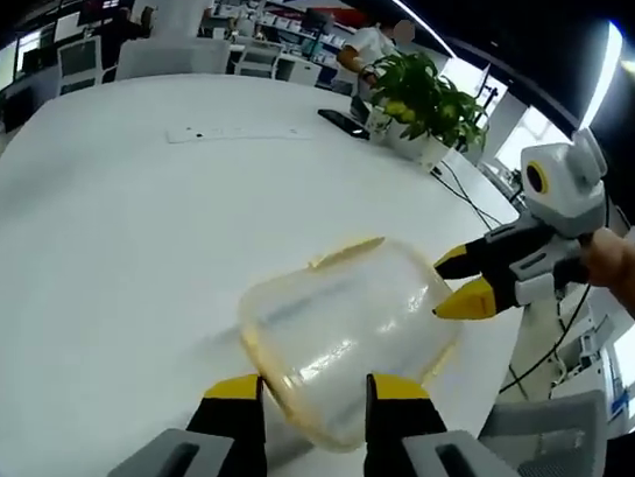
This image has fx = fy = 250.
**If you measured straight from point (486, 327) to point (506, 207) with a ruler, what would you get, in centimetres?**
115.7

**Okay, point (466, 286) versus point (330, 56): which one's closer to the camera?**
point (466, 286)

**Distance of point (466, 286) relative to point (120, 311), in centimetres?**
26.7

